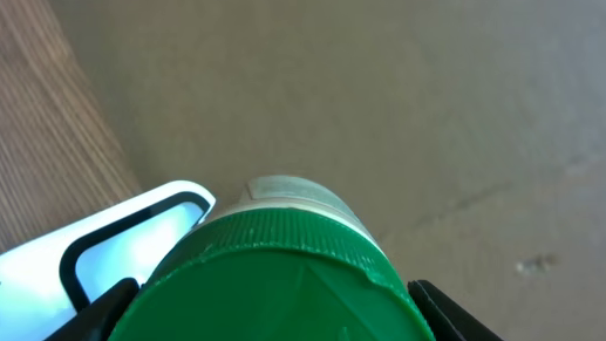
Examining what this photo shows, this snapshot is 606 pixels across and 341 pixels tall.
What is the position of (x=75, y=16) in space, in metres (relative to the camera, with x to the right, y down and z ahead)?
(-0.202, -0.136, 0.322)

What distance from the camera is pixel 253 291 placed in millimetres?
66

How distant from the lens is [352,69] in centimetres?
23.1

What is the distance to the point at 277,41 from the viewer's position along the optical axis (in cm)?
24.8

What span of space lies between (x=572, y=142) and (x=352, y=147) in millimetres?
113

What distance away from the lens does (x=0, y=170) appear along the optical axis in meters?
0.217

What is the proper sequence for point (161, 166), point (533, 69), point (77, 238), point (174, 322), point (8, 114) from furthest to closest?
point (161, 166) → point (8, 114) → point (533, 69) → point (77, 238) → point (174, 322)

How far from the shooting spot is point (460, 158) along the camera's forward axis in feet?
0.706

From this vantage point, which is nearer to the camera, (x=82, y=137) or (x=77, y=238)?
(x=77, y=238)

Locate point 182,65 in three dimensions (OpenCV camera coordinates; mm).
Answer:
(-92, -80, 282)

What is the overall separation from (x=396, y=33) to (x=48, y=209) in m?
0.237

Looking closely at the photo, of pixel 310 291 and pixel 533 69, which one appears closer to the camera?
pixel 310 291

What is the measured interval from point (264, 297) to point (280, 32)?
0.213 meters

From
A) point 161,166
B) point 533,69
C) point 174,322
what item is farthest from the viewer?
point 161,166

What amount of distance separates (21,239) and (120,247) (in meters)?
0.079

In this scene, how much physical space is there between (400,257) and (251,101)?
14.1 centimetres

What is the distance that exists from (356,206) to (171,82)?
0.170 metres

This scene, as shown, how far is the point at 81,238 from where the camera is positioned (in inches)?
6.69

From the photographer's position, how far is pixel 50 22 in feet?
0.986

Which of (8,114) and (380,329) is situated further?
(8,114)

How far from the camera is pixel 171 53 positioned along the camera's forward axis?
0.285 meters

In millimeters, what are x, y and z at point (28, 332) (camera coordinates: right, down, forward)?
(-111, 66, 149)

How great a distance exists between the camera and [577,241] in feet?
0.654
